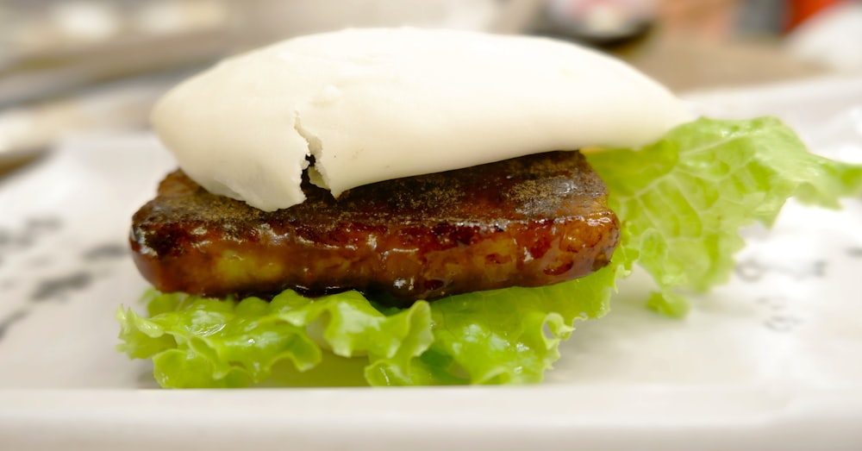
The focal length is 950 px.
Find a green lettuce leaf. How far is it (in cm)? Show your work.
Location: (359, 334)
Edge pixels: (121, 344), (603, 313)
Size in the image = √((603 - 121)² + (344 - 313)²) = 483 px
Actual size ≈ 8.2 cm
Depth = focal length × actual size / size in the image = 950 × 8.2 / 483 = 16.1 cm
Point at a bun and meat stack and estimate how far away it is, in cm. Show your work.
Location: (394, 166)
Edge pixels: (135, 214), (683, 115)
Size in the image = √((683 - 135)² + (214 - 115)²) = 557 px
Actual size ≈ 9.8 cm
Depth = focal length × actual size / size in the image = 950 × 9.8 / 557 = 16.7 cm
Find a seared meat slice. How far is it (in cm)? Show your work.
Location: (385, 234)
Edge pixels: (134, 252), (616, 221)
Size in the image = √((616 - 134)² + (252 - 221)²) = 483 px
Actual size ≈ 8.5 cm
Depth = focal length × actual size / size in the image = 950 × 8.5 / 483 = 16.7 cm
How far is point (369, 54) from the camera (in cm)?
17.2
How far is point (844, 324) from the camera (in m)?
0.17
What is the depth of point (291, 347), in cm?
16.0
